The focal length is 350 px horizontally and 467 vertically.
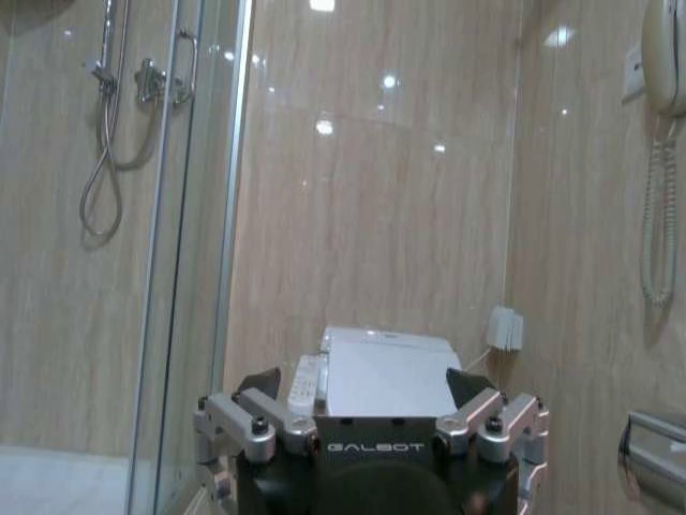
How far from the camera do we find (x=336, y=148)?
1.36 meters

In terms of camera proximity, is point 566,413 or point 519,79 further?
point 519,79

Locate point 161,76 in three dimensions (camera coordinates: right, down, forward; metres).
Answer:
(-0.669, -0.500, 1.239)

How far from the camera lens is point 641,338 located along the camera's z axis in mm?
773

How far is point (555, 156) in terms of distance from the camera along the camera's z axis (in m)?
1.13

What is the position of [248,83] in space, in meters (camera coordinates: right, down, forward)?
(-0.382, -0.517, 1.331)

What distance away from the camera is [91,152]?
1290 mm

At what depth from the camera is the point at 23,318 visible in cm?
125.2

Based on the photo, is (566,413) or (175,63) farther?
(566,413)

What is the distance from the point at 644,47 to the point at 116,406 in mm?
1759

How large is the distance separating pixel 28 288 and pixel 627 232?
1.89 metres

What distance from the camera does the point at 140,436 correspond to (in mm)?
866

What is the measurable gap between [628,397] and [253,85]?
1369 millimetres

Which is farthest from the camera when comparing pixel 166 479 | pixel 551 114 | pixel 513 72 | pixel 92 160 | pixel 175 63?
pixel 513 72

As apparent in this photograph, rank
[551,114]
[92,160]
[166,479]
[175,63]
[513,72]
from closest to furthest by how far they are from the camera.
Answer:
1. [175,63]
2. [166,479]
3. [551,114]
4. [92,160]
5. [513,72]

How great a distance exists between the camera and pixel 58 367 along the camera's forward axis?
1.26 metres

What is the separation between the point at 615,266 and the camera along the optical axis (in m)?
0.86

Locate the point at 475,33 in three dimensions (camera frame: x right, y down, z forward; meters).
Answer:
(0.519, -0.697, 1.408)

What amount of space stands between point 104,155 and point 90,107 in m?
0.15

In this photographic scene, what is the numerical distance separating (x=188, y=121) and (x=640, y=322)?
1.16 m

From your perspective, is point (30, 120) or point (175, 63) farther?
point (30, 120)

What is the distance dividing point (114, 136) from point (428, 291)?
127.5 cm

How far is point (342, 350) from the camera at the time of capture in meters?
0.98
